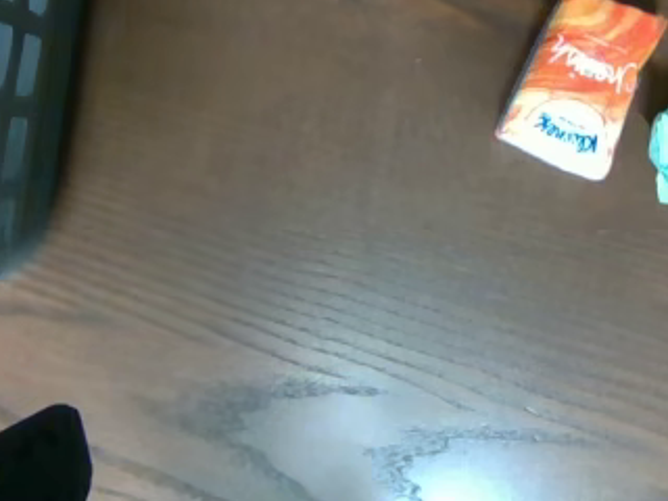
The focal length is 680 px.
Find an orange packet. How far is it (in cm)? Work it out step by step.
Position in the image: (564, 117)
Opposite edges: (548, 161), (612, 0)
Span in pixels = √((612 − 548)² + (161 − 0)²) = 173 px
Real span ≈ 7.3 cm
Distance = focal length × real span ÷ span in pixels = 680 × 7.3 ÷ 173 = 28.7 cm
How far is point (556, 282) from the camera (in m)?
0.322
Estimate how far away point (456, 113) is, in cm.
32.5
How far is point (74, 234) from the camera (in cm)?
34.5
